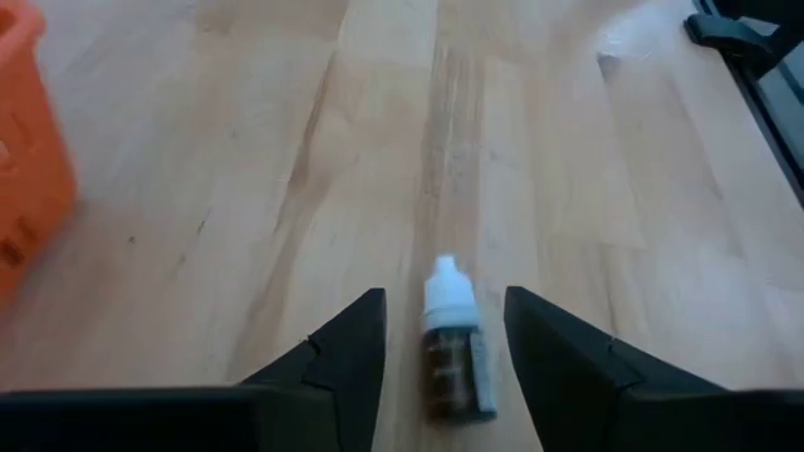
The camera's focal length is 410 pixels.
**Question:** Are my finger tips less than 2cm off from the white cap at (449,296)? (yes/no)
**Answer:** yes

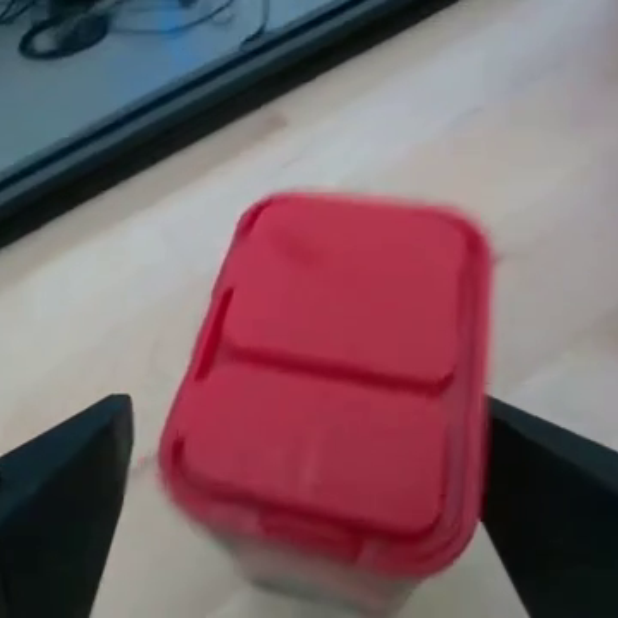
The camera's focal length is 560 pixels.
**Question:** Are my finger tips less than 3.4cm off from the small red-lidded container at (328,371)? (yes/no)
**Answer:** yes

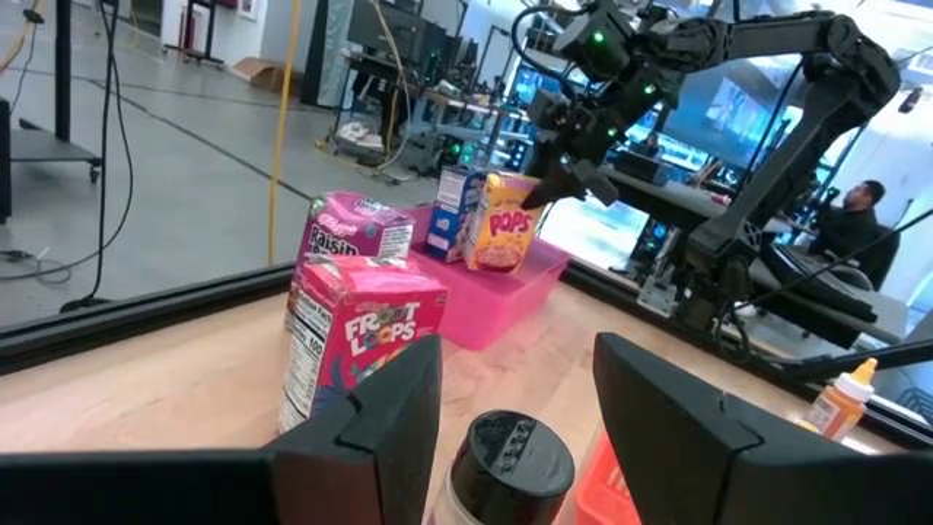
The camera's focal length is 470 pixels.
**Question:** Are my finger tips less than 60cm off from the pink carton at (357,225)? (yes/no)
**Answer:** yes

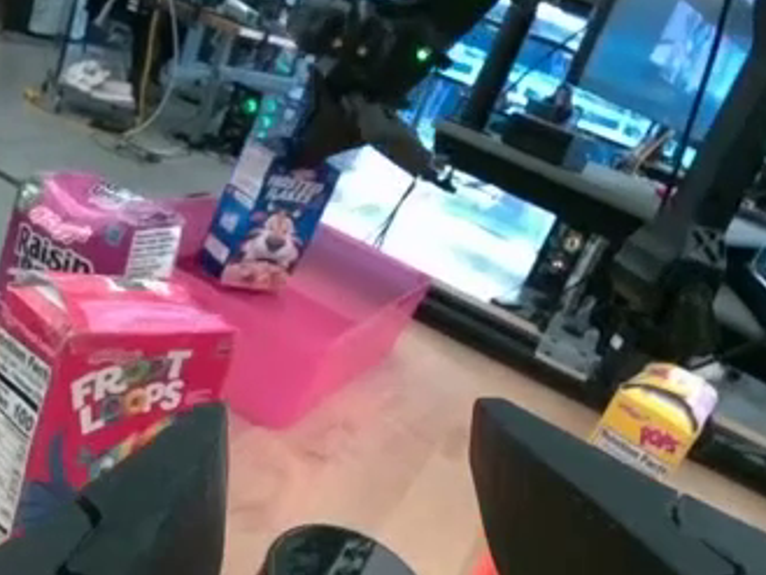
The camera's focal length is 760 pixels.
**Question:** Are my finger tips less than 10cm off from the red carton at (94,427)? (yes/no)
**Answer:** no

